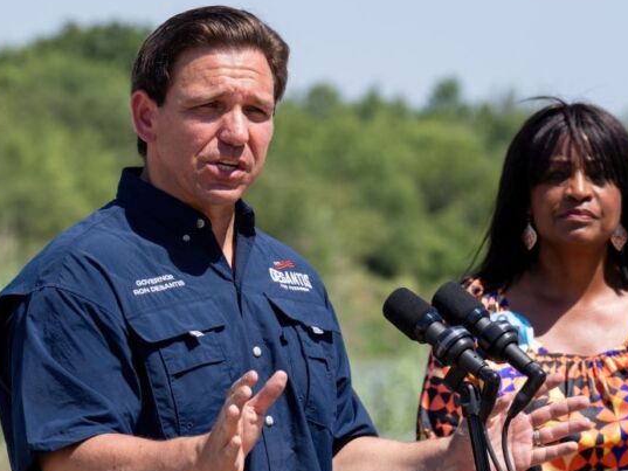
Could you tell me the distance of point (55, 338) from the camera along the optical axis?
6044 millimetres

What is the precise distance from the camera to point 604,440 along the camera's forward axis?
878 cm

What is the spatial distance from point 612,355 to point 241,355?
2.81 m

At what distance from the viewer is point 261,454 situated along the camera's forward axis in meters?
6.50

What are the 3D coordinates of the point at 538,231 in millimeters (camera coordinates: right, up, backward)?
(716, 11, -9592)

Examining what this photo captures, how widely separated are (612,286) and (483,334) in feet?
11.2

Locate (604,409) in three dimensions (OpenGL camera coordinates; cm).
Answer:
(85, -51, -886)

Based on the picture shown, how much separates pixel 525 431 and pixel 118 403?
1.22 meters

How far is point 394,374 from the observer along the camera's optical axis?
96.3 feet

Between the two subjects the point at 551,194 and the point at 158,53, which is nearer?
the point at 158,53

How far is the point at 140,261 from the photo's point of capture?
645 centimetres

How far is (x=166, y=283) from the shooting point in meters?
6.47

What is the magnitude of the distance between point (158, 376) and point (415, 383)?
22.3 m

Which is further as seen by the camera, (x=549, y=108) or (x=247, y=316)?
(x=549, y=108)

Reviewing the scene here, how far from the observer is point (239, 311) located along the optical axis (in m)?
6.64

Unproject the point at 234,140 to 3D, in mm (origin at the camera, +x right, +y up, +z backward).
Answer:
(-171, 204, -6495)

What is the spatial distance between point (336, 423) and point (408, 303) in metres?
0.94

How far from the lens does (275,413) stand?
662 centimetres

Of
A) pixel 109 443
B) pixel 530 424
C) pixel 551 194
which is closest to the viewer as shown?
pixel 109 443

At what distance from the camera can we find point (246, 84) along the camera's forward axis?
6588mm

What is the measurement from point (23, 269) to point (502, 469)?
3.69ft

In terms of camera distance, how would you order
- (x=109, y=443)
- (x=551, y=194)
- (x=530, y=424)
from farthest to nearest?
(x=551, y=194)
(x=530, y=424)
(x=109, y=443)
